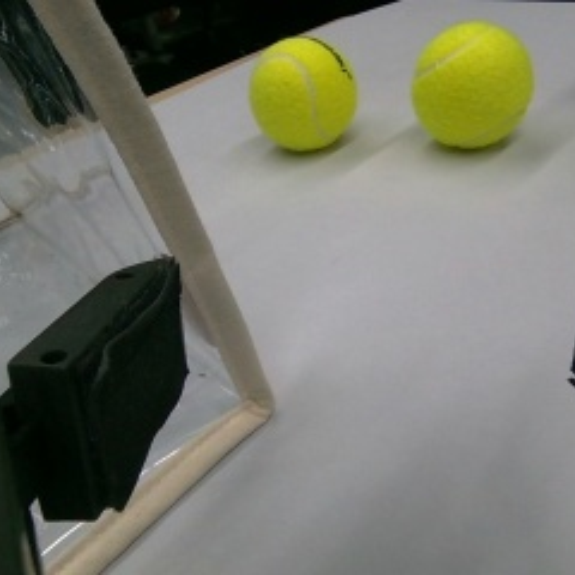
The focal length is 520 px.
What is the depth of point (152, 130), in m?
0.117
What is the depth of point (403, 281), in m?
0.219
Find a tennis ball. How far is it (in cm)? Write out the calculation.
Pixel: (473, 82)
Opposite edges: (413, 85), (533, 85)
Span in the image = 533 - 413 = 120 px
Real span ~ 6.3 cm
Depth = focal length * real span / span in the image = 520 * 6.3 / 120 = 27.3 cm
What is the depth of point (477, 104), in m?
0.269
